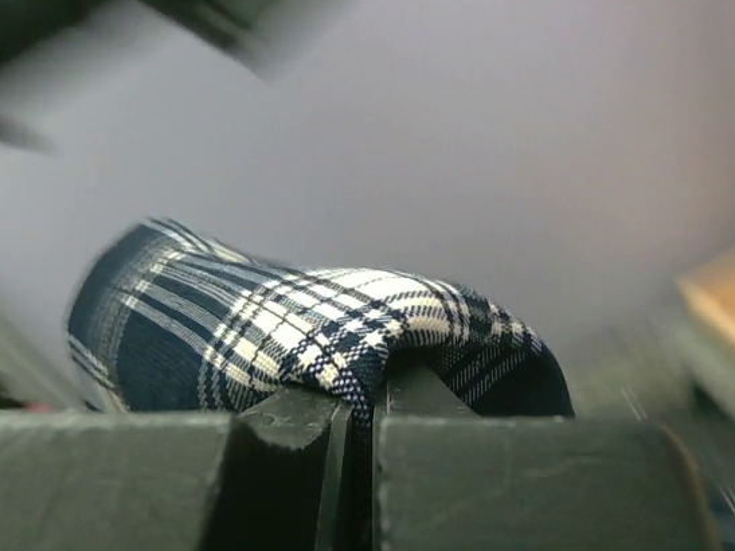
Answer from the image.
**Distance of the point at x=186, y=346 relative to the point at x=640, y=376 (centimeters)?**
Around 57.2 cm.

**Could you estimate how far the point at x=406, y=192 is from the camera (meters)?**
Around 0.554 m.

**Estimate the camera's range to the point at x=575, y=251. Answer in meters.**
Around 0.606 m.

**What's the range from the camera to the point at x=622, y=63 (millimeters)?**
Around 509 mm.

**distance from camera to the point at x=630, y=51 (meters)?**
Around 0.504 m.

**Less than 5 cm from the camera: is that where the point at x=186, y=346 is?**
Nope.

